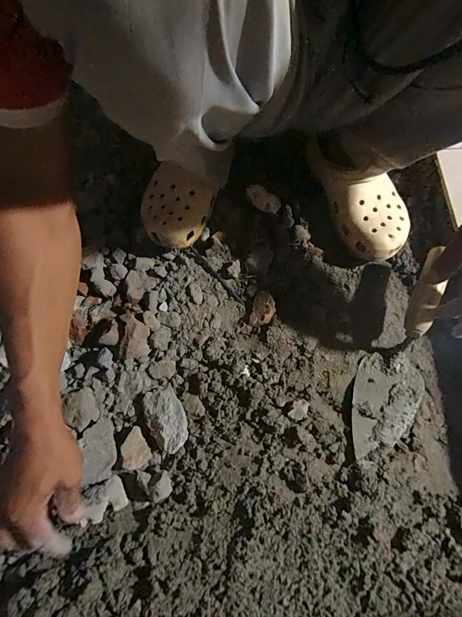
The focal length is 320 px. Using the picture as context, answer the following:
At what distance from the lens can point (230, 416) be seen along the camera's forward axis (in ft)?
1.448

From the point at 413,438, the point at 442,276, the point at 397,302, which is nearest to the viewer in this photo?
the point at 442,276

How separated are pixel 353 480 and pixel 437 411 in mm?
161

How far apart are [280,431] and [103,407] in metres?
0.248

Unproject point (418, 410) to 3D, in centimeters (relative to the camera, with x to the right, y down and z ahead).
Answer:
(26.4, 14.4, 44.8)

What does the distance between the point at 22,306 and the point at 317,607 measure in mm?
476

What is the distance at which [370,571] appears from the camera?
15.32 inches

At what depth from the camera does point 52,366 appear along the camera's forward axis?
328 mm

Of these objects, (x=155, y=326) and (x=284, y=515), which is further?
(x=155, y=326)

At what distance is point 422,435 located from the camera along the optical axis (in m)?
0.440

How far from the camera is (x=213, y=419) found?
0.439 m

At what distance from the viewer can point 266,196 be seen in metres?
0.523

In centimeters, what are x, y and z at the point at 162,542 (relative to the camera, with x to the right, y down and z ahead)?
(-8.4, 28.7, 39.0)

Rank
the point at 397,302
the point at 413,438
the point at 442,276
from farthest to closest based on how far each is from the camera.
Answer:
the point at 397,302 → the point at 413,438 → the point at 442,276

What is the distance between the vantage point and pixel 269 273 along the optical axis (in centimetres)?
49.9

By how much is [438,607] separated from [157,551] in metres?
0.338

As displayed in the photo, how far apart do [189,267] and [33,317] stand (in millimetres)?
245

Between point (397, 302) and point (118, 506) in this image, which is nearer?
point (118, 506)

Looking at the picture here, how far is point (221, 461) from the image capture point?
425 millimetres

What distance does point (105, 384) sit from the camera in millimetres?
456

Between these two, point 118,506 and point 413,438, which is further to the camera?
point 413,438

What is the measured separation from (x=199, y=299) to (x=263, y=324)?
0.107 meters

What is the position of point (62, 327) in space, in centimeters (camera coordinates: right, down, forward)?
(-17.6, 2.0, 33.3)
